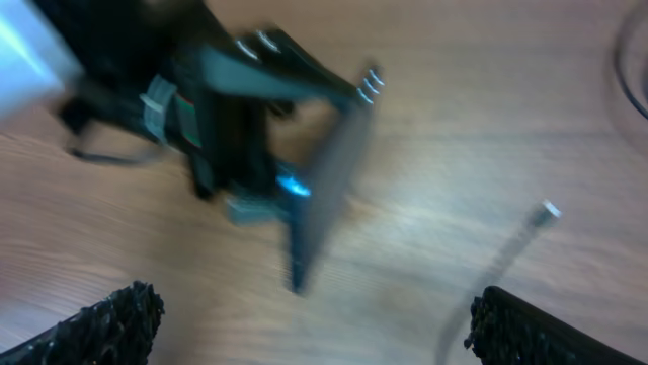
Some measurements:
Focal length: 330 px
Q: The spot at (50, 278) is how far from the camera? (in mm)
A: approx. 489 mm
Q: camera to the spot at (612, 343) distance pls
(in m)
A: approx. 0.306 m
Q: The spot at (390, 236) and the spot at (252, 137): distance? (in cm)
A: approx. 21.4 cm
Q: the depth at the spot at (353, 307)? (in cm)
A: approx. 37.1 cm
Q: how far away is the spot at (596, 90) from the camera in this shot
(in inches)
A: approx. 13.9 in
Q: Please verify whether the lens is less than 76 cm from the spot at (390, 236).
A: yes
